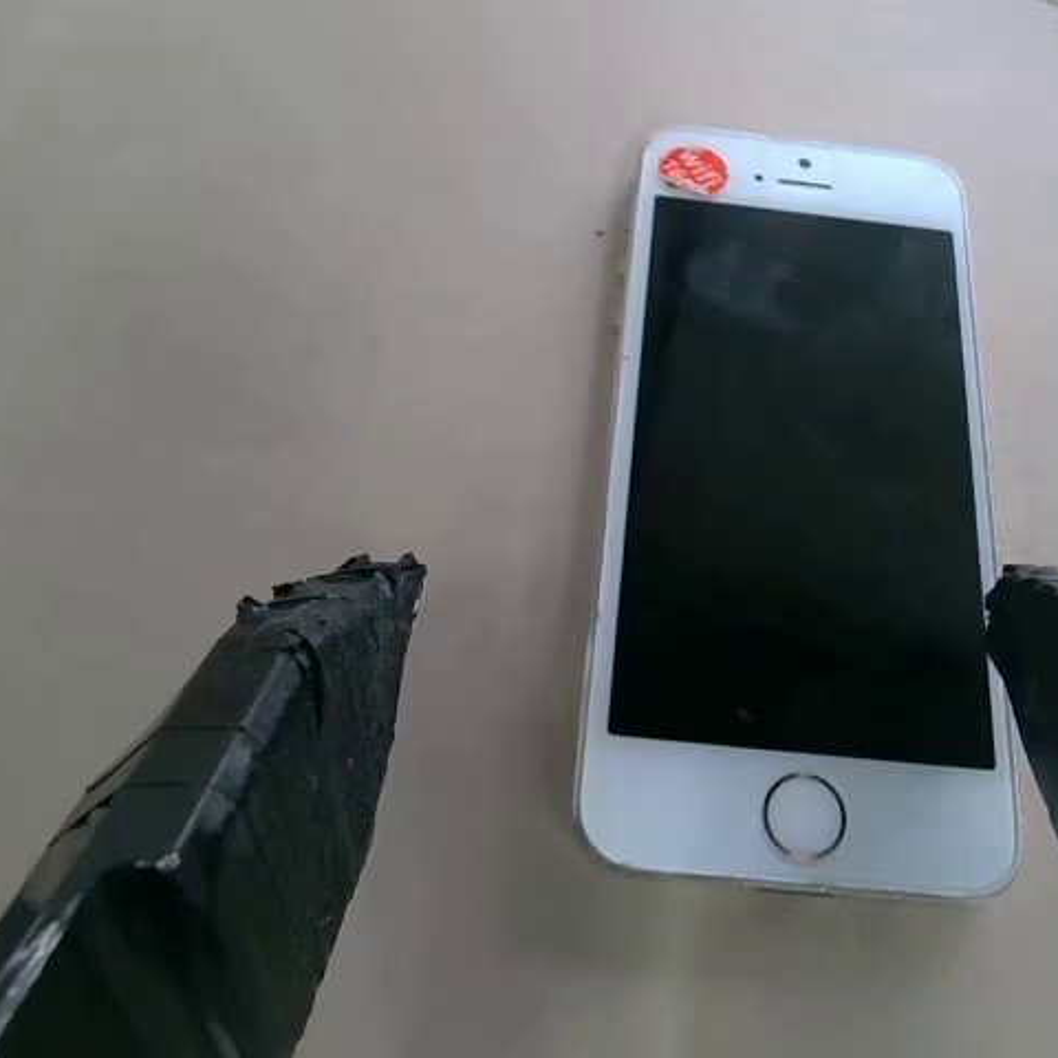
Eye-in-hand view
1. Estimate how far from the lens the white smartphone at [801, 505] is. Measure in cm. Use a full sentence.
The camera is separated from the white smartphone at [801, 505] by 11.9 cm.
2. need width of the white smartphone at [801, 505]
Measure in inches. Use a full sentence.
From the image, the width of the white smartphone at [801, 505] is estimated at 2.1 in.
